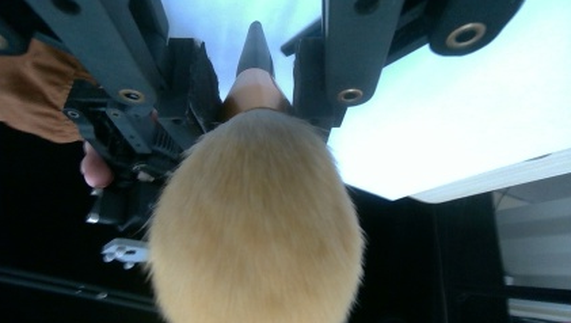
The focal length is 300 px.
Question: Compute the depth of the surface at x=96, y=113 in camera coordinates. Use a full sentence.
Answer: From where the picture was taken, the surface at x=96, y=113 is about 16.1 cm away.

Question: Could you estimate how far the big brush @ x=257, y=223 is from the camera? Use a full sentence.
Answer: In this image, the depth of the big brush @ x=257, y=223 is roughly 5.6 cm.

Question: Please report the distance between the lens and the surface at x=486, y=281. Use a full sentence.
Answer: The surface at x=486, y=281 has a depth from the camera of 110.1 cm.

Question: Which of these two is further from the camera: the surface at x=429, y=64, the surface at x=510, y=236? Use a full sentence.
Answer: Of the surface at x=429, y=64 and the surface at x=510, y=236, the one farther from the camera is the surface at x=510, y=236.

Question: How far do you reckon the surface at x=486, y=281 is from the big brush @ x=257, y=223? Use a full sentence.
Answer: The real-world distance between the surface at x=486, y=281 and the big brush @ x=257, y=223 is approximately 136.7 cm.

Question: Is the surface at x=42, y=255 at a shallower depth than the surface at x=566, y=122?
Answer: no

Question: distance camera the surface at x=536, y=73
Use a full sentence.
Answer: The surface at x=536, y=73 lies at roughly 25.4 cm from the camera.

